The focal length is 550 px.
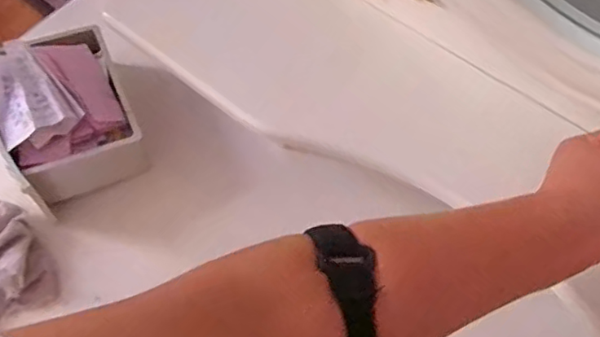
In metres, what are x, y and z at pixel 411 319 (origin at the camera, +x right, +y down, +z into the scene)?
(0.058, 0.078, 0.284)

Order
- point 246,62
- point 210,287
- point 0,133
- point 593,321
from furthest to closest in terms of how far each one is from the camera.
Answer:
point 246,62
point 0,133
point 593,321
point 210,287

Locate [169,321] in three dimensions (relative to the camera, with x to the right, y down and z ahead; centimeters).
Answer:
(-5.7, 6.7, 24.3)

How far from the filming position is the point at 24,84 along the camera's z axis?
48.3 cm

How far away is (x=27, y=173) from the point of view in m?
0.462

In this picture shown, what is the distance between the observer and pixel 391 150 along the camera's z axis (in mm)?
640

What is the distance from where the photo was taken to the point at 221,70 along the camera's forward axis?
0.560m

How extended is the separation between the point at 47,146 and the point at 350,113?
1.013ft

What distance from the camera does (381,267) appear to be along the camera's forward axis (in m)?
0.273

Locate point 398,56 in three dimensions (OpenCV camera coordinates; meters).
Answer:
(0.104, -0.119, 0.579)

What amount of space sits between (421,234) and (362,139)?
359 millimetres

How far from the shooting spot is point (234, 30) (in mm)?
546

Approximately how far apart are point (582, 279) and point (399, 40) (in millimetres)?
293

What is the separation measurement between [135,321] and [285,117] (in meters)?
0.384

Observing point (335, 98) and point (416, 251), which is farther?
point (335, 98)

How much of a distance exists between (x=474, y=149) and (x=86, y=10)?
46.7cm

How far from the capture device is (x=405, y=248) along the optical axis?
0.907ft

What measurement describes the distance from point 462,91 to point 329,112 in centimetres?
14.8

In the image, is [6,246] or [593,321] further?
[6,246]

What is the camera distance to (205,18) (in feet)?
1.846

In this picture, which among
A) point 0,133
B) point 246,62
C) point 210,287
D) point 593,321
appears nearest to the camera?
point 210,287

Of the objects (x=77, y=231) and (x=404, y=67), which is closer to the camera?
(x=77, y=231)

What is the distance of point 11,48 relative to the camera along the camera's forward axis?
0.508m
